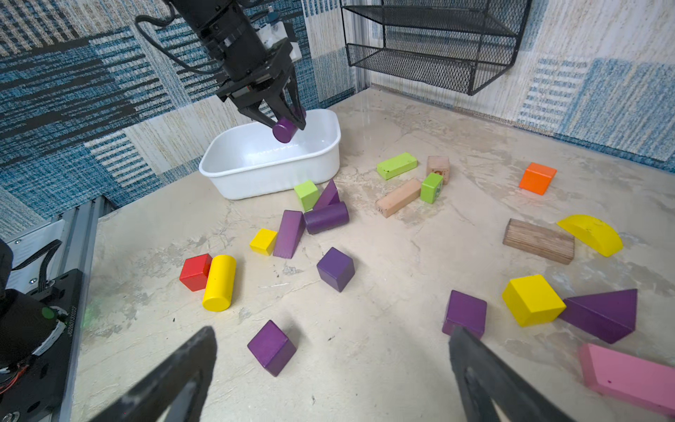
[request] To drag a selection box from the center of the purple cube near (270, 346) to the center of the long purple bar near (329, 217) in top-origin pixel coordinates, would the y displacement be negative or positive?
[reply] Negative
[request] Suppose you skip the purple cube near (270, 346) except when it is farther from the camera than the long purple bar. Do you skip the purple cube near (270, 346)?
[reply] Yes
[request] A list of the two items meant to run from right to left was accidentally written left to right. Which item heads that mistaken list, the long purple bar or the yellow wooden cube near (535, 304)?
[reply] The long purple bar
[request] Is the yellow wooden cube near (535, 304)'s pixel x-coordinate less than half the image width?
[reply] No
[request] In a re-render with exponential distance fog, which would show stronger contrast, the yellow wooden cube near (535, 304) or the long purple bar?
[reply] The yellow wooden cube
